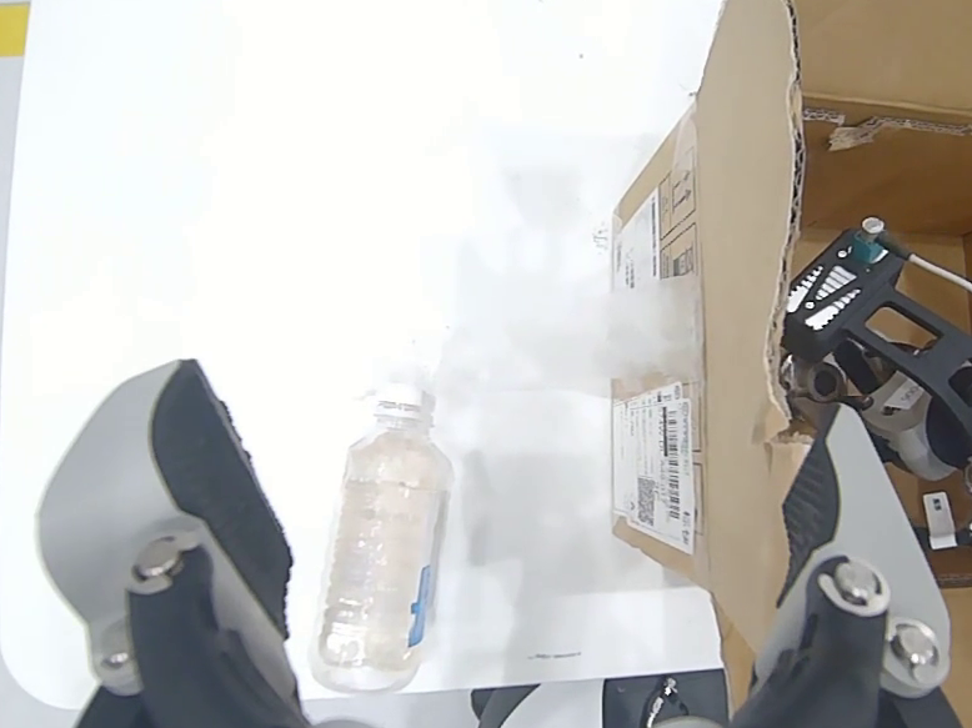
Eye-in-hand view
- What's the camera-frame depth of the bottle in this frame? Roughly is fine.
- Close to 346 millimeters.
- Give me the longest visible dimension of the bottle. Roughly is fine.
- About 188 millimeters, I think.
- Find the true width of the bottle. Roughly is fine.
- The bottle: about 65 millimeters.
